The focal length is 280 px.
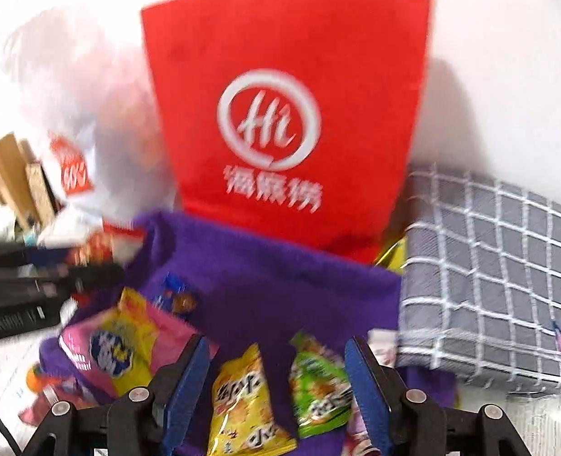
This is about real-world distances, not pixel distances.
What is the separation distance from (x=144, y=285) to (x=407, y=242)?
10.98 inches

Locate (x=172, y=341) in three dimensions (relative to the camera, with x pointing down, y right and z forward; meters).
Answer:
(0.087, -0.085, 0.194)

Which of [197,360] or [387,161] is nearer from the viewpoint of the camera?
[197,360]

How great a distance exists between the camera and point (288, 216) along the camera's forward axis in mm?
269

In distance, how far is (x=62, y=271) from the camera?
0.387 ft

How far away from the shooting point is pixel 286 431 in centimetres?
17.2

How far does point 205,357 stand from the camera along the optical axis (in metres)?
0.094

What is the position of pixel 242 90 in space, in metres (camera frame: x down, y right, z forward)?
(-0.109, -0.029, 0.199)

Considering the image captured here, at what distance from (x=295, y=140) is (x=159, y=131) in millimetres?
189

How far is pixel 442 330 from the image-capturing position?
7.14 inches

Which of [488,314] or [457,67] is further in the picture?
[457,67]

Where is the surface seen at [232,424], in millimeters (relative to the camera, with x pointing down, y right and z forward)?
(122, -30, 142)

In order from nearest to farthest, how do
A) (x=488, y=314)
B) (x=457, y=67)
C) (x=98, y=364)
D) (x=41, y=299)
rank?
(x=41, y=299), (x=98, y=364), (x=488, y=314), (x=457, y=67)

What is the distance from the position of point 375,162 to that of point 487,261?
0.158 meters

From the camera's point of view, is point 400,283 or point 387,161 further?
point 400,283

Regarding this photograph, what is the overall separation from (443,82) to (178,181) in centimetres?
31.9

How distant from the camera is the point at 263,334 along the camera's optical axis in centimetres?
24.0

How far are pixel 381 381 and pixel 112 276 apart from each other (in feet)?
0.530

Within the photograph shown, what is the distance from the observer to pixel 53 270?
11.5cm

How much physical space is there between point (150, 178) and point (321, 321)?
25.3cm

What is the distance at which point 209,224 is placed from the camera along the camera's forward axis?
0.990ft

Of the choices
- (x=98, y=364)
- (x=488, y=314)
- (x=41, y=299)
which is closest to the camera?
(x=41, y=299)

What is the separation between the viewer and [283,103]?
19.7 cm
